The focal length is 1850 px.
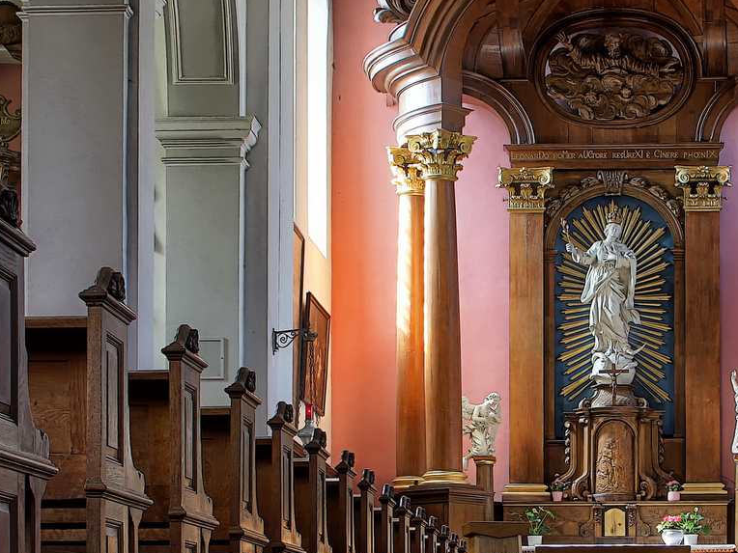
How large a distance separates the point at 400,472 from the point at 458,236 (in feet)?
8.77

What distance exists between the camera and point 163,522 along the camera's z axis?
22.7 ft

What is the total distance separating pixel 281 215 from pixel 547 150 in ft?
10.5

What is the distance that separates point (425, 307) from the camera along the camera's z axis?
15.9 metres

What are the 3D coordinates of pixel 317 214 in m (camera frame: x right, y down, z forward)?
(-0.47, -0.58, 17.34)

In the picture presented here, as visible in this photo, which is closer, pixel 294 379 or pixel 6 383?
pixel 6 383

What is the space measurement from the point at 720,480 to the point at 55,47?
8.08 metres

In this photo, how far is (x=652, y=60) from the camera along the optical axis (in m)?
17.1

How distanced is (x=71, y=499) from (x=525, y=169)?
1122 centimetres

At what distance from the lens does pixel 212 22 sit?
14007mm

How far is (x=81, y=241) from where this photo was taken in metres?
10.3

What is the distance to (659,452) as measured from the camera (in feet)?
53.6

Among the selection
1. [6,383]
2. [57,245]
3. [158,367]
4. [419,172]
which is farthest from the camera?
[419,172]

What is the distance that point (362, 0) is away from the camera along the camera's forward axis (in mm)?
17988

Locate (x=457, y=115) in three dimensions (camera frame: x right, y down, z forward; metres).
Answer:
(0.77, -1.40, 16.03)

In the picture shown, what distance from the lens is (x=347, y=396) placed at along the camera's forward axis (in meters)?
17.4

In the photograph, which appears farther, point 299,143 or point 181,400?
point 299,143

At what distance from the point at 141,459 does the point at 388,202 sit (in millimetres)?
10970

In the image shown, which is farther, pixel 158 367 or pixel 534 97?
pixel 534 97

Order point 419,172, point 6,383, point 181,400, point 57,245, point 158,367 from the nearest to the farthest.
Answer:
1. point 6,383
2. point 181,400
3. point 57,245
4. point 158,367
5. point 419,172

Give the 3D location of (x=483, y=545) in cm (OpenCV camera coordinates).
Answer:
(94, 221, 1518)

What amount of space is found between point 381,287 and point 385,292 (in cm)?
7

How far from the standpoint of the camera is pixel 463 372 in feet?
56.9
